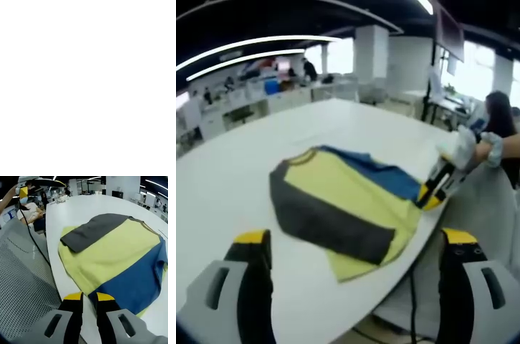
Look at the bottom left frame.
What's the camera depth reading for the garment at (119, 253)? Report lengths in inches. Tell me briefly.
6.7 inches from the camera.
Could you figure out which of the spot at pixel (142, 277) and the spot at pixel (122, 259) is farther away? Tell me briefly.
I think the spot at pixel (122, 259).
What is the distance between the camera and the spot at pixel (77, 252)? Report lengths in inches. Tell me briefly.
About 7.2 inches from the camera.
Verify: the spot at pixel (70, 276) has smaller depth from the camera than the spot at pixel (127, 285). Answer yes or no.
No.
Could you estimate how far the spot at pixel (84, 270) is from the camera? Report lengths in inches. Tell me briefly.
The camera is 6.0 inches from the spot at pixel (84, 270).
